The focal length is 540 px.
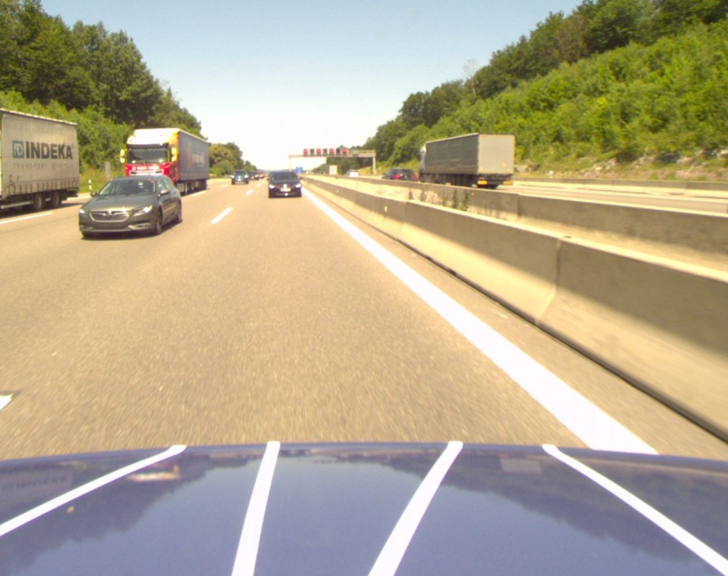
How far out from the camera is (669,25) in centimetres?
7501

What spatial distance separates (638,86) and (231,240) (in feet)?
182

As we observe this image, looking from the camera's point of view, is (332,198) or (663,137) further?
(663,137)

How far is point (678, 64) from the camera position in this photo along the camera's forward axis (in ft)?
172

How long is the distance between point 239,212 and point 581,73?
218 feet

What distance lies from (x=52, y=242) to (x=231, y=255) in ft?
17.3

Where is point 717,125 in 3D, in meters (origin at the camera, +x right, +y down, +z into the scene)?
(24.84, -12.03, 41.72)

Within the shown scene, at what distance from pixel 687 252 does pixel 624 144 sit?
4998 cm

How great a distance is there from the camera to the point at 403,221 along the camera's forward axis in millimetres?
11198

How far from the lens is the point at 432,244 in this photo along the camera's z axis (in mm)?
9102

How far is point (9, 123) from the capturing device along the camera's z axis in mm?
17141

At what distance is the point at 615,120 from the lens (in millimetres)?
53817

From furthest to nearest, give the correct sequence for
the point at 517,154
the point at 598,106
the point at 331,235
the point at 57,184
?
the point at 598,106 → the point at 517,154 → the point at 57,184 → the point at 331,235

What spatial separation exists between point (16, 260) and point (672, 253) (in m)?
10.7

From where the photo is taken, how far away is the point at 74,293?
7.11 metres

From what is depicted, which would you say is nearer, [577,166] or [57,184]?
[57,184]

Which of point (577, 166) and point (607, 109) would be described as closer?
point (577, 166)

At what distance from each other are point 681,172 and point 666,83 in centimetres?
1552

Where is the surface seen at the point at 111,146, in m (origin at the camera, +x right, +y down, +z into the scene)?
(-33.29, -17.99, 64.25)

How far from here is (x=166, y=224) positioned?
13.1m

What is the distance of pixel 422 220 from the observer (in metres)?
9.67

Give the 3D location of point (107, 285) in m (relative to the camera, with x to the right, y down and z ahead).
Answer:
(-3.84, -0.01, 7.64)

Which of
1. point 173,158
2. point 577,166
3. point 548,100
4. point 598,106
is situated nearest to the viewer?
point 173,158
